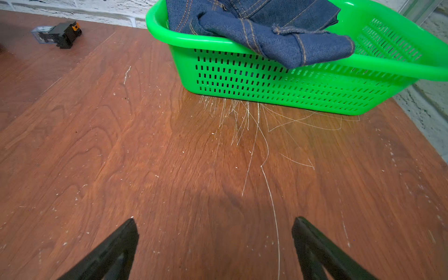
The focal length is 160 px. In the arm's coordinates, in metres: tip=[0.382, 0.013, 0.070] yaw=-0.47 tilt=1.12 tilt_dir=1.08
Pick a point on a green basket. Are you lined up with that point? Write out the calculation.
Green basket: at (266, 80)
Where the gripper would land if lowered vertically: (216, 241)
Error right in the picture ≈ 0.062 m
Error up in the picture ≈ 0.166 m
Picture right, in the arm's axes = (cos(yaw), sin(yaw)) = (cos(-0.47), sin(-0.47)) = (0.892, -0.453)
Picture up, in the arm's axes = (-sin(yaw), cos(yaw)) = (0.453, 0.892)
Move = error right * picture right + error up * picture up = 0.062 * (0.892, -0.453) + 0.166 * (0.453, 0.892) = (0.131, 0.120) m
Target = tip + move = (0.382, 0.013) + (0.131, 0.120) = (0.513, 0.133) m
Length of the move = sqrt(0.131^2 + 0.120^2) = 0.178 m
Lined up (within 0.02 m)? 0.178 >= 0.02, so no
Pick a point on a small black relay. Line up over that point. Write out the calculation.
Small black relay: at (58, 34)
Where the gripper would land if lowered vertically: (216, 241)
Error right in the picture ≈ -0.315 m
Error up in the picture ≈ 0.315 m
Picture right, in the arm's axes = (cos(yaw), sin(yaw)) = (cos(-0.47), sin(-0.47)) = (0.892, -0.453)
Picture up, in the arm's axes = (-sin(yaw), cos(yaw)) = (0.453, 0.892)
Move = error right * picture right + error up * picture up = -0.315 * (0.892, -0.453) + 0.315 * (0.453, 0.892) = (-0.138, 0.424) m
Target = tip + move = (0.382, 0.013) + (-0.138, 0.424) = (0.244, 0.437) m
Length of the move = sqrt((-0.138)^2 + 0.424^2) = 0.446 m
Already lined up (within 0.02 m)? 0.446 >= 0.02, so no
